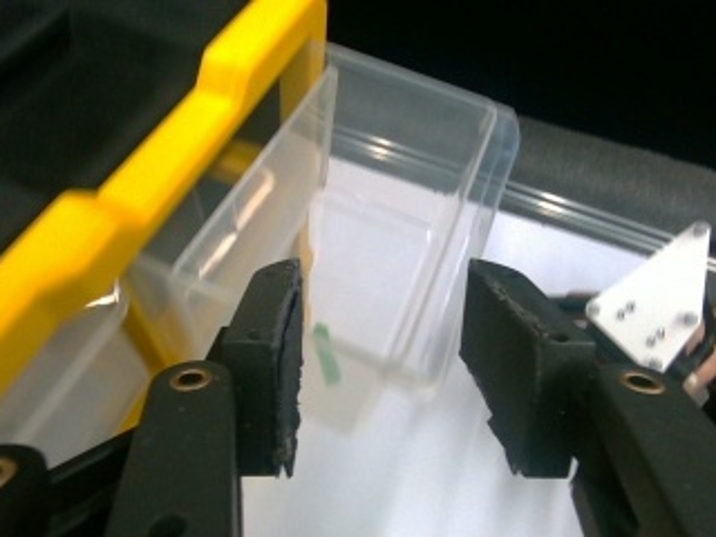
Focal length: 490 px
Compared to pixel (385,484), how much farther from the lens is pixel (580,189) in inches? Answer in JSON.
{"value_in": 35.0}
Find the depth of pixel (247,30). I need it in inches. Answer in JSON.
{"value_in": 6.1}
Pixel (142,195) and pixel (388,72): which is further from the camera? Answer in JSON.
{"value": "pixel (388,72)"}
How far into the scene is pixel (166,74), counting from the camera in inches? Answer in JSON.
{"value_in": 5.8}
